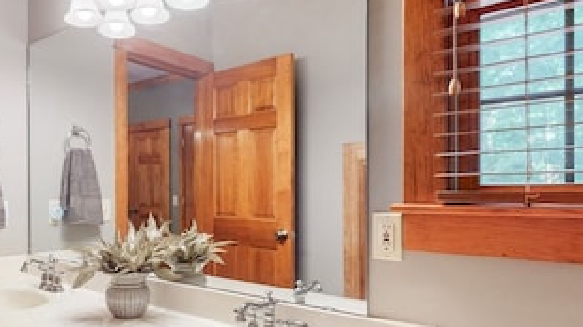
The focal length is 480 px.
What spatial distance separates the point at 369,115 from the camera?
3.94ft

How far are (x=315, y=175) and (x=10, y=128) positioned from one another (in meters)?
1.42

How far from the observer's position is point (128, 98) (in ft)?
5.89

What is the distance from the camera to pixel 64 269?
171cm

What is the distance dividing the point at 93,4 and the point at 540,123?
1.47 metres

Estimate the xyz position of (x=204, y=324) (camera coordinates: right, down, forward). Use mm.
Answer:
(-261, 473, 1349)

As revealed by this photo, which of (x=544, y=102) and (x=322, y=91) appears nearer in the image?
(x=544, y=102)

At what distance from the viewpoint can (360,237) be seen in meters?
1.22

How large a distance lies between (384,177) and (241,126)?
0.49 metres

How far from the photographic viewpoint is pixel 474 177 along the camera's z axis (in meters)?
1.14

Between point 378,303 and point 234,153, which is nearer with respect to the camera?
point 378,303

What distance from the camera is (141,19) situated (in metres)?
1.70

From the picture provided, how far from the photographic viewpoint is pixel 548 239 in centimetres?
101

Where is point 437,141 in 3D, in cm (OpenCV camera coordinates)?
(29, -4, 113)

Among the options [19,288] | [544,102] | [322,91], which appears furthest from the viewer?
[19,288]

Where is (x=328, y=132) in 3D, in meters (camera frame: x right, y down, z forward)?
(0.08, -0.08, 1.32)

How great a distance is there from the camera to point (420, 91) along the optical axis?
1139 millimetres

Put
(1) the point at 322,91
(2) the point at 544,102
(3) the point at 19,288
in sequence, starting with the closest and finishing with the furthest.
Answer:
(2) the point at 544,102 → (1) the point at 322,91 → (3) the point at 19,288

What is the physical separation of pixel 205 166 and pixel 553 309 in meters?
0.98

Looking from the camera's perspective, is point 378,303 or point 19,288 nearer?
point 378,303

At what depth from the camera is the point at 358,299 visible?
47.9 inches

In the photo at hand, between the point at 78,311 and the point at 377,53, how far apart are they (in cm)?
115

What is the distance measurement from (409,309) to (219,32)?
979 mm
